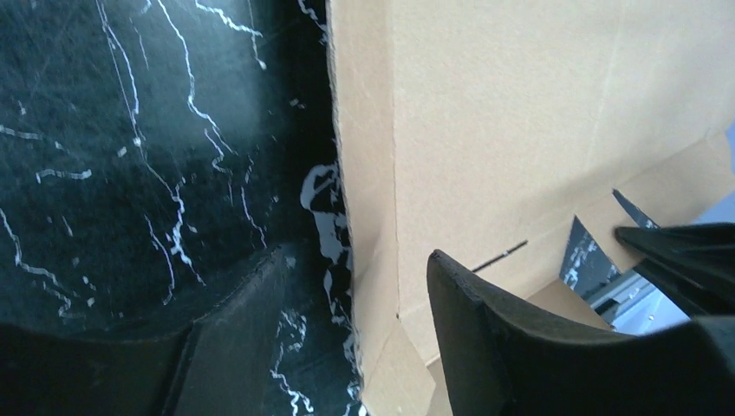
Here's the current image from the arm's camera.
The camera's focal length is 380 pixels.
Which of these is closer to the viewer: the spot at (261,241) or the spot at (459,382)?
spot at (459,382)

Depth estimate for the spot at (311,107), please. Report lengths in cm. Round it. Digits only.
15

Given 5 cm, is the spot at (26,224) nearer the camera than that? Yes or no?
no

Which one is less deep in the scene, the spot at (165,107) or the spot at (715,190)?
spot at (165,107)

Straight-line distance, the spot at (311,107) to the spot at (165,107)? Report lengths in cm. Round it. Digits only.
5

